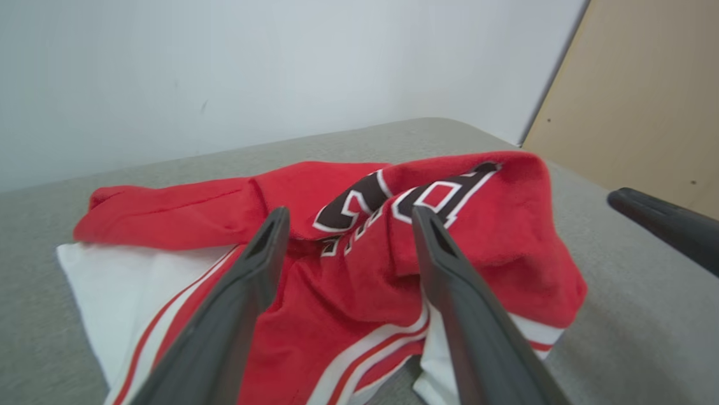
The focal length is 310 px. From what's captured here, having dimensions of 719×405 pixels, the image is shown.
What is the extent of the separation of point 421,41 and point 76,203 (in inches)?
25.39

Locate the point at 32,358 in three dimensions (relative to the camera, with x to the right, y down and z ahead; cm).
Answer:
(-14.8, 7.1, 12.9)

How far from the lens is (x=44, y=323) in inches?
5.66

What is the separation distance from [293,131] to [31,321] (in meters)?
0.460

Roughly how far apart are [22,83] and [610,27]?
3.833 feet

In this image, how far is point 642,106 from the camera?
77.8 cm

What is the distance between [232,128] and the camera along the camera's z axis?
47.5 cm

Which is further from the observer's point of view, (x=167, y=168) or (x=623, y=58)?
(x=623, y=58)

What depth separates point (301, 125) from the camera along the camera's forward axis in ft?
1.850

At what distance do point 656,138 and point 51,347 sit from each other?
112.5 centimetres

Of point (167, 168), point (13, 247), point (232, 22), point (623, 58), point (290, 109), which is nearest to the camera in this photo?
point (13, 247)

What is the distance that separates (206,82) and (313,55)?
0.184 meters

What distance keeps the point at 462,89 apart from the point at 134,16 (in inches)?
28.31

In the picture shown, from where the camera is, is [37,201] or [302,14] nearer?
[37,201]

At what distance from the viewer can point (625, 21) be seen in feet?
2.460

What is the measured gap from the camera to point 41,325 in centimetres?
14.3

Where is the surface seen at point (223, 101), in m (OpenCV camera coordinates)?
(-0.204, -0.151, 0.445)

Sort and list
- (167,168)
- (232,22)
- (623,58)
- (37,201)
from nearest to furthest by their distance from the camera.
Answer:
1. (37,201)
2. (167,168)
3. (232,22)
4. (623,58)

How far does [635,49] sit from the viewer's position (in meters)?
0.753

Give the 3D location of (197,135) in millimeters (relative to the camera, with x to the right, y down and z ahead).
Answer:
(-241, -99, 443)

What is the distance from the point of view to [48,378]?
12.5cm

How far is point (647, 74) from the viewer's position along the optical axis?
749 mm

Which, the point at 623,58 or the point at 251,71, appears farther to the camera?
the point at 623,58
